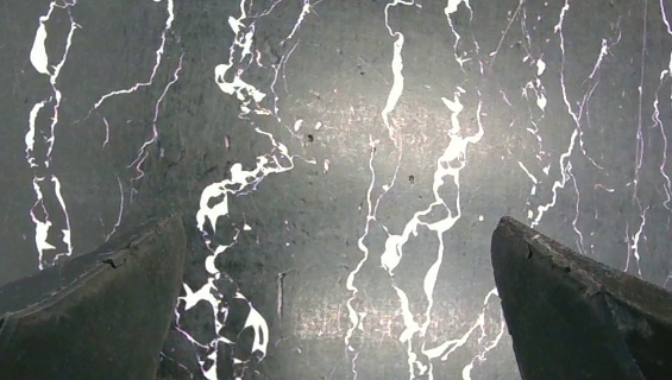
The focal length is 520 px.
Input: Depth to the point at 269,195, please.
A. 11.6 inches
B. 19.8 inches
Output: A
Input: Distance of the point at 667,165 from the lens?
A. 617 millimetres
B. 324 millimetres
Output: B
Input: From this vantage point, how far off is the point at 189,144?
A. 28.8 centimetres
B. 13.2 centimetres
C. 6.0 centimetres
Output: A
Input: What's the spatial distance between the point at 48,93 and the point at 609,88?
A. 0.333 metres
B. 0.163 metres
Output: A
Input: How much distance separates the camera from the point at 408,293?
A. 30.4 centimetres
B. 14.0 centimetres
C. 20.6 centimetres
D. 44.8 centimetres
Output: A
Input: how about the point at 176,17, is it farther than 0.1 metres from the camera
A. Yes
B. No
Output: A
